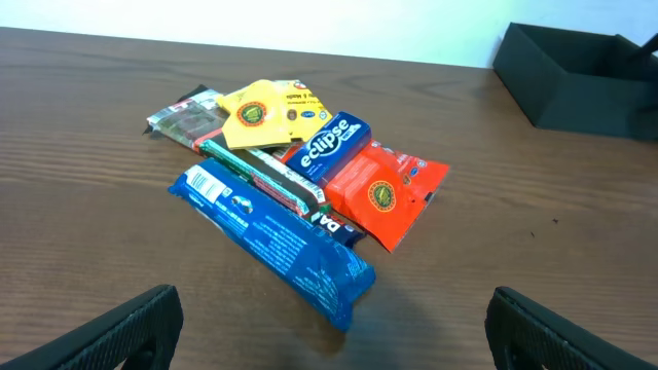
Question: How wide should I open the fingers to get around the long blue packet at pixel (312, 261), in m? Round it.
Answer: About 0.04 m.

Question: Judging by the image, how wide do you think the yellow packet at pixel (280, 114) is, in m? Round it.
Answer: About 0.09 m.

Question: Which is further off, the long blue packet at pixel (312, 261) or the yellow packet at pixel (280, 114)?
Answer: The yellow packet.

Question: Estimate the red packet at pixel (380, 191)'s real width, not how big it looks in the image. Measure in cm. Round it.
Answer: About 8 cm.

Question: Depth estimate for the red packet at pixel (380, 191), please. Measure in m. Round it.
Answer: About 0.29 m.

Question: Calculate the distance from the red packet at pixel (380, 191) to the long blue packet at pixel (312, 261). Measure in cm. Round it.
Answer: About 10 cm.

